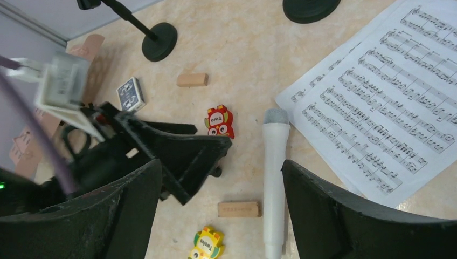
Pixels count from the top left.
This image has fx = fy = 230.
Measured from the fingertips, the black round-based mic holder seen at (303, 11) is 0.410 m away.
From the fingertips, the distance to the white microphone seen at (276, 127) comes to 0.239 m.
To center on the red owl toy seen at (219, 120), the arm must translate left.
